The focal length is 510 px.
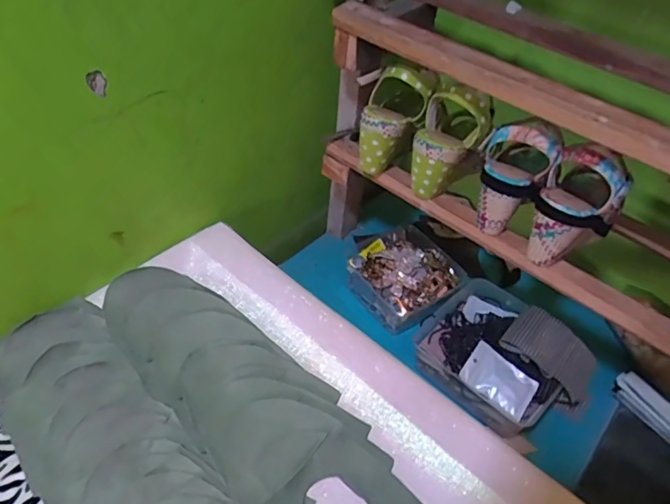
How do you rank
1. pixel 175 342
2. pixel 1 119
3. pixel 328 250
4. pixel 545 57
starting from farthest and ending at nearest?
pixel 328 250 > pixel 545 57 > pixel 175 342 > pixel 1 119

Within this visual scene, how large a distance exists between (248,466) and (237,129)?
434mm

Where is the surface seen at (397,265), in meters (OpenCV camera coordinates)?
(0.103, 0.023, 0.831)

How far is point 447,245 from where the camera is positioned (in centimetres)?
99.3

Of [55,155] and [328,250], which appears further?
[328,250]

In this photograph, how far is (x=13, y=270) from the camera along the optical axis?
0.566m

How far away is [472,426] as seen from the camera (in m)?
0.573

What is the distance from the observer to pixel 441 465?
1.798ft

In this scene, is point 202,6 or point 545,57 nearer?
point 202,6

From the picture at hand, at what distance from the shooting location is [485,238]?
0.650 m

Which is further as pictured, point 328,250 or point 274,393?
point 328,250

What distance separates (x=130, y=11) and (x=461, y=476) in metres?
0.596

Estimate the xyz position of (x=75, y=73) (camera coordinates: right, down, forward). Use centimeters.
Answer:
(-25.7, -17.7, 50.1)

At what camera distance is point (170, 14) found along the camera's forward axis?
1.808 feet

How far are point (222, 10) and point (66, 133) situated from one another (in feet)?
0.738

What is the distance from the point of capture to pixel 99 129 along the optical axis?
0.552 meters

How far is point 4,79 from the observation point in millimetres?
458

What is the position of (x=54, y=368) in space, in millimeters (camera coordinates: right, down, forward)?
(-319, 132, 575)

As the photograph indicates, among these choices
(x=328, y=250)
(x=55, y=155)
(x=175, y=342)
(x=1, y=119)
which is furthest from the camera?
(x=328, y=250)

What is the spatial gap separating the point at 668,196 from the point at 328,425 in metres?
0.642

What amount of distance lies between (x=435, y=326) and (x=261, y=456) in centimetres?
35.5

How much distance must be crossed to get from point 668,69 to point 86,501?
77.7 cm

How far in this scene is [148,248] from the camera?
0.709 metres
